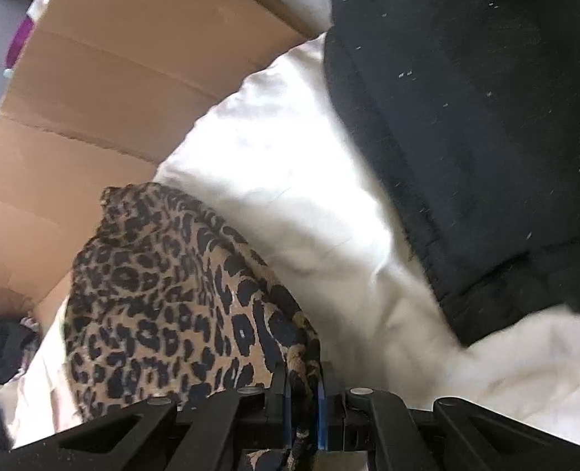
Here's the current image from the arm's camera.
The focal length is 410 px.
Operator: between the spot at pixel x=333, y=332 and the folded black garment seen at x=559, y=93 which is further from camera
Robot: the spot at pixel x=333, y=332
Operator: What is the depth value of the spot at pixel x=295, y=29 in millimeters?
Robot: roughly 327 mm
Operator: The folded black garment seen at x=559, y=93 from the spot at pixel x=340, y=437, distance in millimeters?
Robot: roughly 139 mm
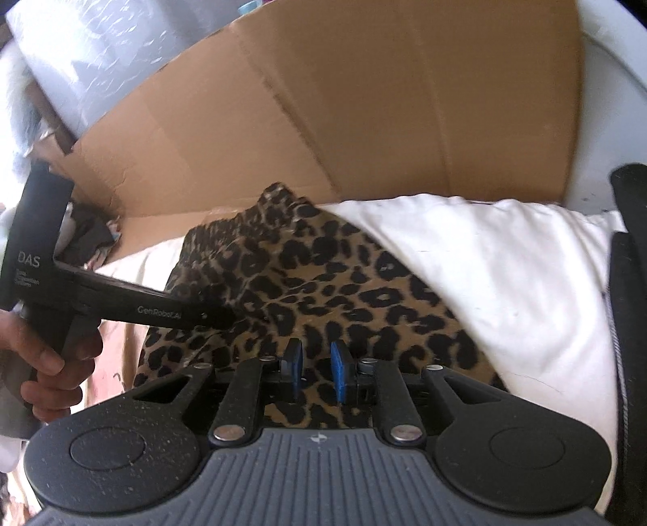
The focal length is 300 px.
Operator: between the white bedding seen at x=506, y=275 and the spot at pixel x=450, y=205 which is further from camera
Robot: the spot at pixel x=450, y=205
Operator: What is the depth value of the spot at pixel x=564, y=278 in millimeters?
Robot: roughly 143 mm
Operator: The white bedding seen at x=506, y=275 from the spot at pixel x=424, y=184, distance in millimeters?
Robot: roughly 116 mm
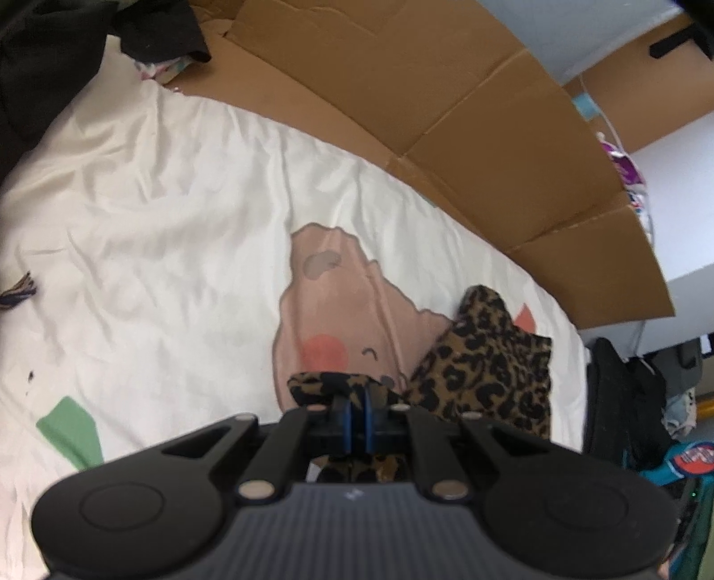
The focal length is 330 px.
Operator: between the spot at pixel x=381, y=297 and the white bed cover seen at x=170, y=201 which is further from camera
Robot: the spot at pixel x=381, y=297
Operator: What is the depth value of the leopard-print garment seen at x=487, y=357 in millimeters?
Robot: roughly 269 mm
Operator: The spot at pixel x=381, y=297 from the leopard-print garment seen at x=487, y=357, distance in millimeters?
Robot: roughly 107 mm
